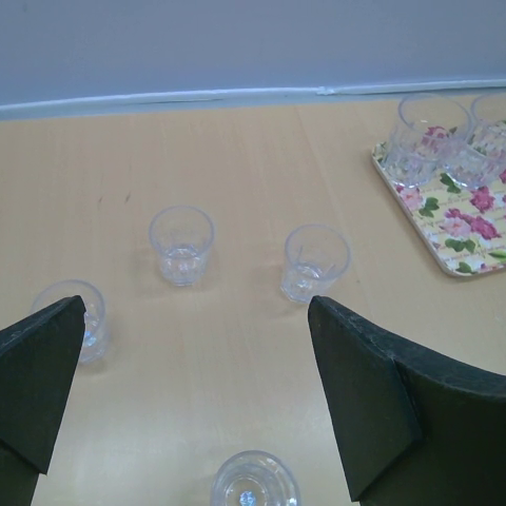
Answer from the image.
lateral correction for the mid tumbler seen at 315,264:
right
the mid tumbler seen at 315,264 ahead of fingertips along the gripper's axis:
19.8 centimeters
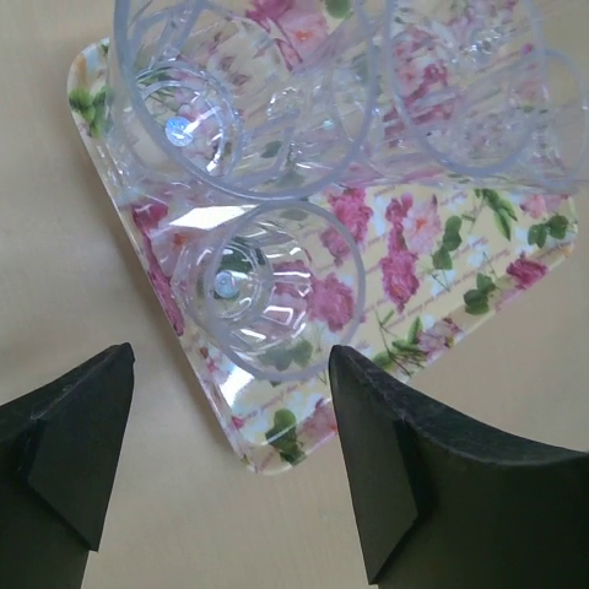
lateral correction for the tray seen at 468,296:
right
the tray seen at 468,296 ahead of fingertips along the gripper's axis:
11.8 centimeters
